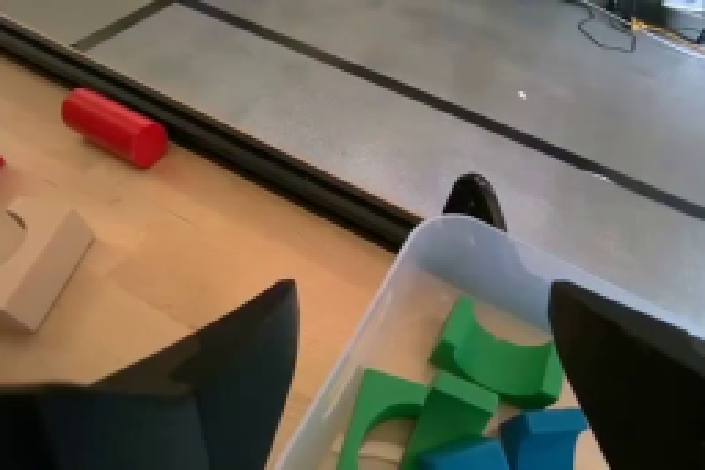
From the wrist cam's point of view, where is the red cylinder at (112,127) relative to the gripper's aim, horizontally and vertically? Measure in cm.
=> Left: 18.4 centimetres, up: 2.5 centimetres
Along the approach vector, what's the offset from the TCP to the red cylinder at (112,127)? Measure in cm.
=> 17.8 centimetres
